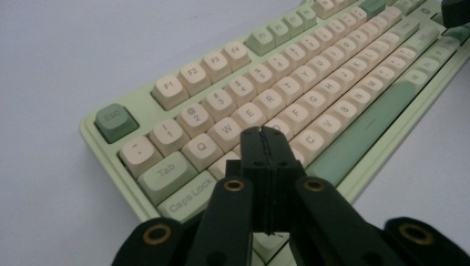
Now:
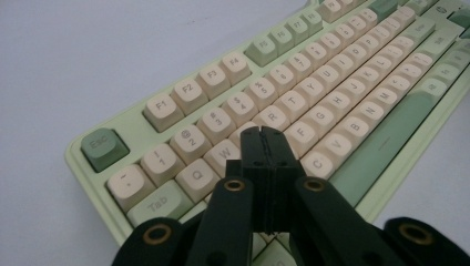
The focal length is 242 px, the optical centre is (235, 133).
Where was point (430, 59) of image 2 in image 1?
[414, 53]
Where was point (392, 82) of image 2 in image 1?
[379, 72]
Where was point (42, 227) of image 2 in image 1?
[56, 196]
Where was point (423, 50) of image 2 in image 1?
[408, 45]
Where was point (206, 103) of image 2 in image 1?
[209, 86]
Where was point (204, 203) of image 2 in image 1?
[208, 172]
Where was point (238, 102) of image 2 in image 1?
[239, 85]
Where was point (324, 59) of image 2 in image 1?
[317, 50]
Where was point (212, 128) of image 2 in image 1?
[215, 106]
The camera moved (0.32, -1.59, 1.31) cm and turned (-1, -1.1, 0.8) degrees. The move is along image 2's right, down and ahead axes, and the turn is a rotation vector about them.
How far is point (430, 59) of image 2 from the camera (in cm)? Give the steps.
Match in image 1: (414, 53)
Lens distortion: small
Corrected for the turn = (414, 53) rotated by (1, 1.1, -0.8) degrees = (421, 44)
Shift in y = 44 - 59 = -15 px
Pixels from centre = 44 - 133 = -89 px
Depth = (focal length * move down - pixels from centre * move ahead) / shift = (242 * (-1.59) - (-89) * 1.31) / (-15) = (-384.78 - (-116.59)) / (-15) = -268.19 / (-15) = 17.9 cm
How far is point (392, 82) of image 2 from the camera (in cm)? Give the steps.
Match in image 1: (379, 72)
Lens distortion: small
Corrected for the turn = (379, 72) rotated by (1, 1.1, -0.8) degrees = (385, 65)
Shift in y = 65 - 82 = -17 px
Pixels from centre = 65 - 133 = -68 px
Depth = (focal length * move down - pixels from centre * move ahead) / shift = (242 * (-1.59) - (-68) * 1.31) / (-17) = (-384.78 - (-89.08)) / (-17) = -295.7 / (-17) = 17.4 cm
